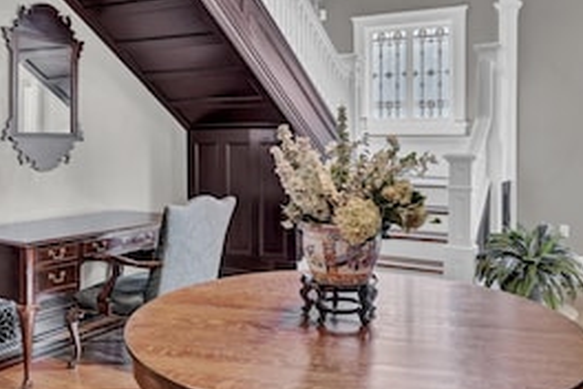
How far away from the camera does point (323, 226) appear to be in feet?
6.36

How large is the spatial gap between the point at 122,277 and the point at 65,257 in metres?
0.48

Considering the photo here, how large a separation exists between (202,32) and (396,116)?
12.0 ft

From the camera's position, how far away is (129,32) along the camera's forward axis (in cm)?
426

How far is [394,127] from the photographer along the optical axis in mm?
7216

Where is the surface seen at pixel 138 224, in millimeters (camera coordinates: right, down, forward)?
(-884, 161, 3855)

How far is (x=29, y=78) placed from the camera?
3.85 m

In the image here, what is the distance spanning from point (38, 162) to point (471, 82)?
449 centimetres

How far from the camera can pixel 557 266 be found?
440 centimetres

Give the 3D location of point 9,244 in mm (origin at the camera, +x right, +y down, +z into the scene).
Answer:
(-1349, 231, 3198)

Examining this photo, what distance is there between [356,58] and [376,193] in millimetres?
4033

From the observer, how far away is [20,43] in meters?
3.78

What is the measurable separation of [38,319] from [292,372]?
2.82 m

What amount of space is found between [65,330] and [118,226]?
2.68ft

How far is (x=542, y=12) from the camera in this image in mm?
5791

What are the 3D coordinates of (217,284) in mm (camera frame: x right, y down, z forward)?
(-261, 302, 2358)

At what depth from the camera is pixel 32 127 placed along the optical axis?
3.90 metres

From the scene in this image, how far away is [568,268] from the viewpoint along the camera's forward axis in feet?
14.5
